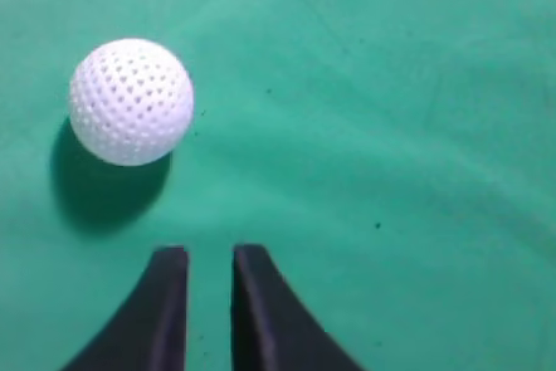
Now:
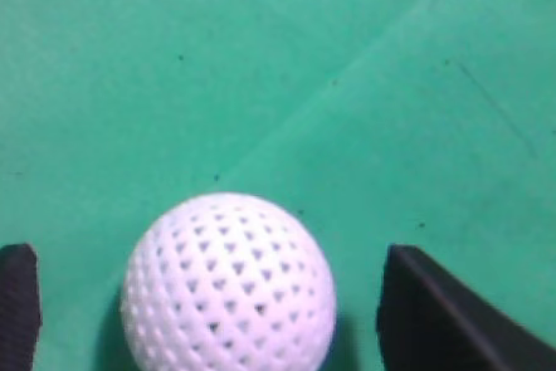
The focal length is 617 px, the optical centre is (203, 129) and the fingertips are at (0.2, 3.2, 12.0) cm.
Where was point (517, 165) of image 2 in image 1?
[335, 59]
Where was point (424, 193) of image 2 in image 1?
[272, 71]
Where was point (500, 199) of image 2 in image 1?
[323, 79]
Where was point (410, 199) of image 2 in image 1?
[263, 74]
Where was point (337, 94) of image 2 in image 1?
[219, 5]
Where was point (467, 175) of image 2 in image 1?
[301, 62]
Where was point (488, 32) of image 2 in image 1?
out of view
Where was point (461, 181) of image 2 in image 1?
[297, 66]
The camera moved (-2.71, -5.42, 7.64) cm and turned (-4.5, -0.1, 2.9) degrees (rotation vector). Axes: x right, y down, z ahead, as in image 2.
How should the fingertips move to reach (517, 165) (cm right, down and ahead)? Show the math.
Match in image 1: (335, 59)
Lens distortion: small
With the camera's turn undone = (335, 59) rotated by (4.5, 0.1, -2.9) degrees = (333, 3)
Parallax in x = 333 - 517 = -184 px
Pixels from centre = 333 - 203 = 130 px
Depth = (focal length * move right - pixels from centre * move ahead) / parallax = (617 * (-2.71) - 130 * 7.64) / (-184) = (-1672.07 - 993.2) / (-184) = -2665.27 / (-184) = 14.5 cm
Right of the camera = (x - centre x) * depth / focal length = (517 - 203) * 14.5 / 617 = 7.4 cm
Down from the camera = (y - centre y) * depth / focal length = (165 - 129) * 14.5 / 617 = 0.8 cm
From the fingertips = (right, down, depth) - fingertips = (7.4, 0.8, 14.5) - (0.2, 3.2, 12.0) = (7.2, -2.4, 2.5) cm
Would closing now pinch that exact spot? no
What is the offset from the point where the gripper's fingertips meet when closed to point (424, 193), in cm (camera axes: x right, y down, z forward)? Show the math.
Match in image 1: (272, 71)
Lens distortion: small
With the camera's turn undone = (272, 71) rotated by (4.5, 0.1, -2.9) degrees = (270, 18)
Parallax in y = 18 - 193 = -175 px
Pixels from centre = 18 - 129 = -111 px
Depth = (focal length * move down - pixels from centre * move ahead) / parallax = (617 * (-5.42) - (-111) * 7.64) / (-175) = (-3344.14 - (-848.04)) / (-175) = -2496.1 / (-175) = 14.3 cm
Right of the camera = (x - centre x) * depth / focal length = (424 - 203) * 14.3 / 617 = 5.1 cm
Down from the camera = (y - centre y) * depth / focal length = (193 - 129) * 14.3 / 617 = 1.5 cm
From the fingertips = (right, down, depth) - fingertips = (5.1, 1.5, 14.3) - (0.2, 3.2, 12.0) = (4.9, -1.7, 2.3) cm
Would closing now pinch that exact spot? no
